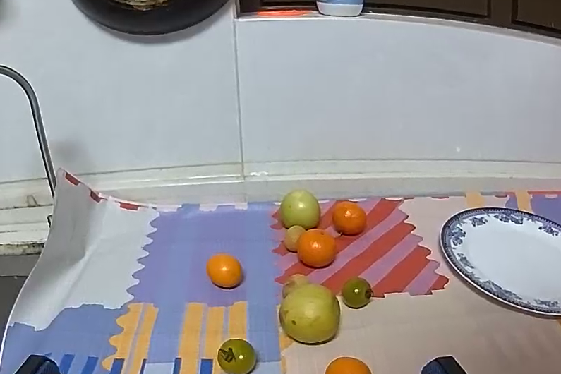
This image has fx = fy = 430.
Which statement about distance from the camera is false: the large yellow-green fruit at (x=308, y=313) is nearer or the pale green fruit at (x=300, y=208) is nearer?
the pale green fruit is nearer

Stretching a string straight from the camera to each, which of the large yellow-green fruit at (x=308, y=313) or the pale green fruit at (x=300, y=208) needs more string?
the pale green fruit

From the viewpoint of someone looking back toward the camera, is the blue-rimmed white plate at (x=524, y=262) on their right or left?
left

